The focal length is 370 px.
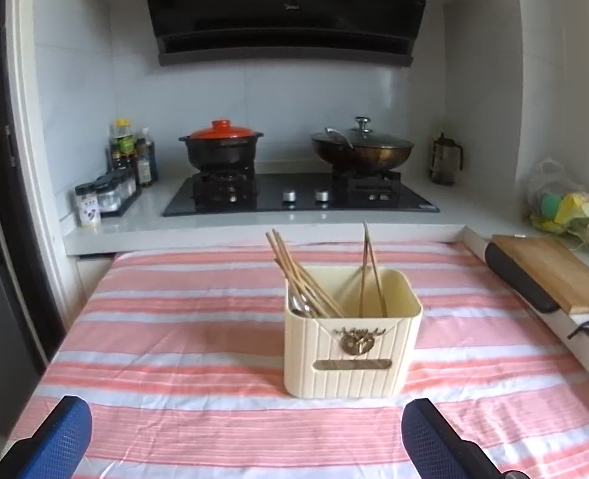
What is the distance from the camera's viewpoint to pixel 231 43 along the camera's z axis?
1.096 metres

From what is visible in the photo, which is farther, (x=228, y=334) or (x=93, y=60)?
(x=93, y=60)

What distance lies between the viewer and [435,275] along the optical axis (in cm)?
74.5

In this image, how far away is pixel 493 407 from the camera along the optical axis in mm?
407

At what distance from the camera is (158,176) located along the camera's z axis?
4.305 ft

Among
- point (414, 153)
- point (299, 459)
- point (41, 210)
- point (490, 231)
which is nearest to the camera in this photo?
point (299, 459)

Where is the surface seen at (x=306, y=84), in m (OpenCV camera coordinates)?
(0.058, -0.569, 1.275)

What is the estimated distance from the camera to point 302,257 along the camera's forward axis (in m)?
0.808

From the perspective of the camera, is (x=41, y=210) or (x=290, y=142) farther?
(x=290, y=142)

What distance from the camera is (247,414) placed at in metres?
0.402

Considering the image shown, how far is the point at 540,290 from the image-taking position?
1.943 ft

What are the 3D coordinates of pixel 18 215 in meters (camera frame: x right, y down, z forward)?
(-0.630, -0.080, 0.685)

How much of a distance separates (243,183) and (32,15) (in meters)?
0.745

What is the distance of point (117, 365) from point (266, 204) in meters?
0.609

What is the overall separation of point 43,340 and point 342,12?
1338mm

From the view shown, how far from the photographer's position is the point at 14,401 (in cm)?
89.1

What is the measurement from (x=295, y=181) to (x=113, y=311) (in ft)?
2.519

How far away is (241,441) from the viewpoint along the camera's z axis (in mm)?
363

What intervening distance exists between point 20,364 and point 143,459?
2.749ft

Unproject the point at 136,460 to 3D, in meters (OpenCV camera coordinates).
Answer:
(-0.168, 0.238, 0.323)

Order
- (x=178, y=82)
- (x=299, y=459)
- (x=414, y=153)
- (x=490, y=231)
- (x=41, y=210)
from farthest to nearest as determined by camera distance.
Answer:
(x=414, y=153) → (x=178, y=82) → (x=490, y=231) → (x=41, y=210) → (x=299, y=459)

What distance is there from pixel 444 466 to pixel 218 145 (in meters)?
1.003

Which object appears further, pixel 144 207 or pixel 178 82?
pixel 178 82
